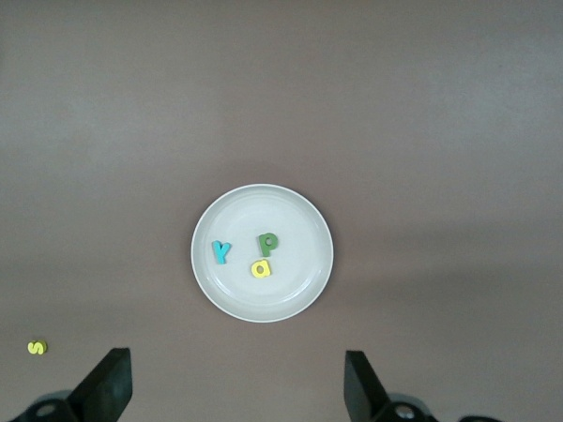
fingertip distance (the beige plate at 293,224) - 36 cm.
